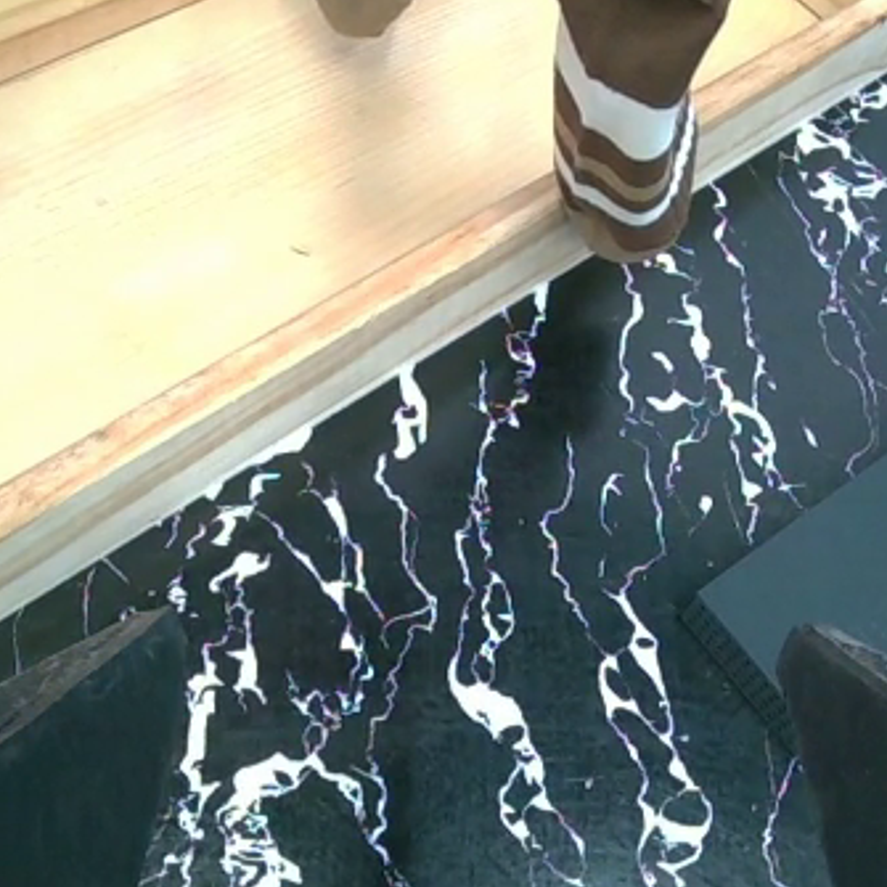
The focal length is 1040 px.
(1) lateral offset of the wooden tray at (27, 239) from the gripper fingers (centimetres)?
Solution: 19.6 centimetres to the left
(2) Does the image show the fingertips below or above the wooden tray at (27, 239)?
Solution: below
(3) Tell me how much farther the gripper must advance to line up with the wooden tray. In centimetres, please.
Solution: roughly 27.6 centimetres
